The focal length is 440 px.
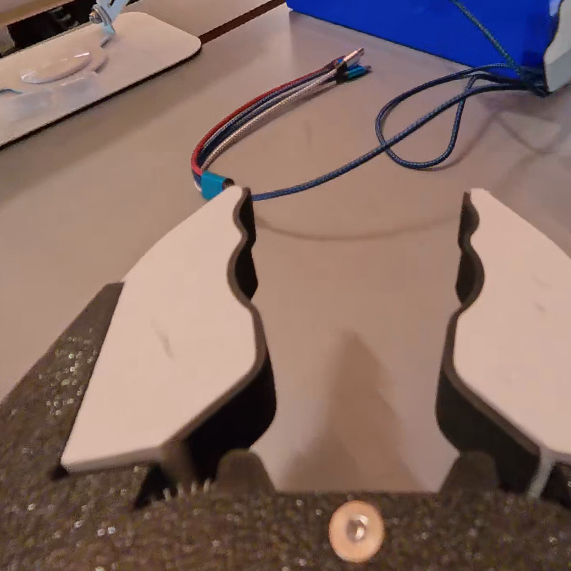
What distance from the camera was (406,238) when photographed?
22.2cm

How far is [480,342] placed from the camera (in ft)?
0.241

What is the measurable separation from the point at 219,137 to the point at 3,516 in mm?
274

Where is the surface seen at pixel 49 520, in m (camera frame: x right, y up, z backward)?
(-0.027, -0.027, -0.063)

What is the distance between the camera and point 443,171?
243 millimetres

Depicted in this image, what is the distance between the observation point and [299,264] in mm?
229

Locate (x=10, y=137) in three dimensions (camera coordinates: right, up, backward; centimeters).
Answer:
(-20.2, 11.7, -36.2)

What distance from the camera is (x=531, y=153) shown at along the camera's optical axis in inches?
9.25

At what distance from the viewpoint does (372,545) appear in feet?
0.177

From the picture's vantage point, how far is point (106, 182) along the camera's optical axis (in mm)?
309

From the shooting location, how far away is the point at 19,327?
0.249 meters

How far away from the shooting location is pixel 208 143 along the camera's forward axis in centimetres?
30.0

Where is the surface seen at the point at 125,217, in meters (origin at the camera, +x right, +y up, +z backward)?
(-0.092, 0.045, -0.283)
